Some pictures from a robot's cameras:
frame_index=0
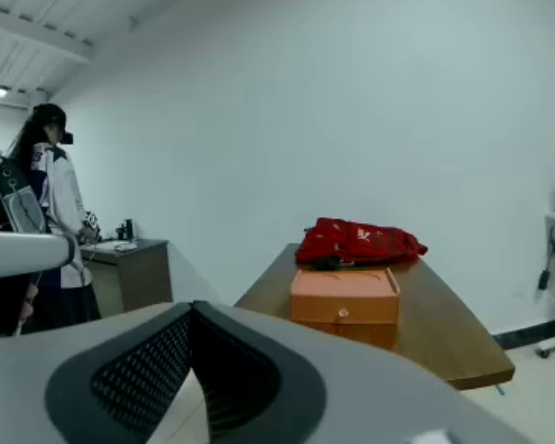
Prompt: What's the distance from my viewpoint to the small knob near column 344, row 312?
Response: approx. 0.53 m

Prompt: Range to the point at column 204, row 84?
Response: approx. 1.35 m

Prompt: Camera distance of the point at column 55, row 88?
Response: approx. 1.79 m

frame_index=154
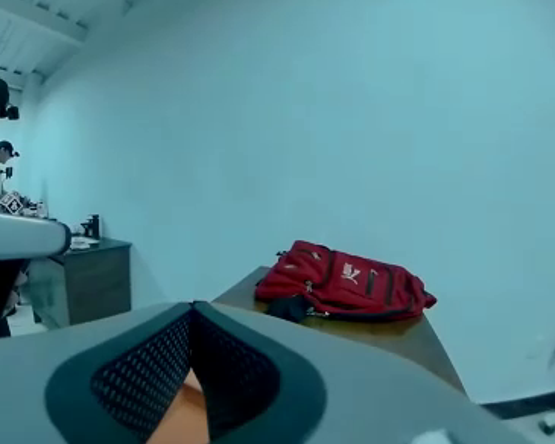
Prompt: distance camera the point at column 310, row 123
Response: approx. 0.98 m

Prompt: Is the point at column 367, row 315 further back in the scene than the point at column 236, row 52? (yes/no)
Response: no

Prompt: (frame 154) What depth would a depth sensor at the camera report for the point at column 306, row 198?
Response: approx. 1.02 m

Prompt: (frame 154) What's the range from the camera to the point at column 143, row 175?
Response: approx. 1.25 m

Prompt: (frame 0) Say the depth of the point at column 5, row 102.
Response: approx. 1.41 m

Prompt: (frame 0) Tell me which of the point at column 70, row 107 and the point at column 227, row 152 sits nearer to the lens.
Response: the point at column 227, row 152

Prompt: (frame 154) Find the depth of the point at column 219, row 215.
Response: approx. 1.13 m

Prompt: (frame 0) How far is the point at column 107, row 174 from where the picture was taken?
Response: approx. 1.70 m

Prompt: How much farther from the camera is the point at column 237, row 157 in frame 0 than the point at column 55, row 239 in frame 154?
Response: 1.29 m

